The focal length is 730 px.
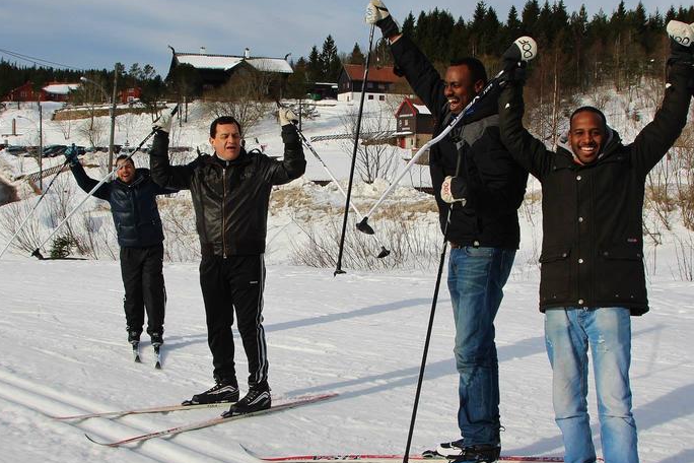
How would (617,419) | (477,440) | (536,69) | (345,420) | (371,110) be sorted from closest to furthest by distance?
(617,419) → (477,440) → (345,420) → (536,69) → (371,110)

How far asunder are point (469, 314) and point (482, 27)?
247 ft

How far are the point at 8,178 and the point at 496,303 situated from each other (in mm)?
55282

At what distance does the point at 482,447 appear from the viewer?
12.5 feet

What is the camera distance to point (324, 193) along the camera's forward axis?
27.7 m

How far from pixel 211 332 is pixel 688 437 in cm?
319

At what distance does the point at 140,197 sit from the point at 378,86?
231ft

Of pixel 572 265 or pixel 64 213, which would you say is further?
pixel 64 213

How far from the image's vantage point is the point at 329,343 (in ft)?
24.1

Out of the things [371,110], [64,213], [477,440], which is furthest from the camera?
[371,110]

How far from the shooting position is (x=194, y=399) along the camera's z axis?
17.0ft

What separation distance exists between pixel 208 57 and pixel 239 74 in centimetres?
1406

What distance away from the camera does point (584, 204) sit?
3.32m

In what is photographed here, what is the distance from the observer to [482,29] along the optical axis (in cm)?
7395

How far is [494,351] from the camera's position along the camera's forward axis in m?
3.87

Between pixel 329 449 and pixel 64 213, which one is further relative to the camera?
pixel 64 213

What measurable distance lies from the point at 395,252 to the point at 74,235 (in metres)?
12.0

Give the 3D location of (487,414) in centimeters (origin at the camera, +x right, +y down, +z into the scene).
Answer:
(72, 94, 382)

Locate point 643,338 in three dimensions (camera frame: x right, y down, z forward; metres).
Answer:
(2.88, 1.03, 7.17)

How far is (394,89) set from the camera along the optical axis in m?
71.5

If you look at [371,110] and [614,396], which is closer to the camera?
[614,396]

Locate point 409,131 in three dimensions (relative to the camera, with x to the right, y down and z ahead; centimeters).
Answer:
(442, -709, 5164)

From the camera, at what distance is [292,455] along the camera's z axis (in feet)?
13.9
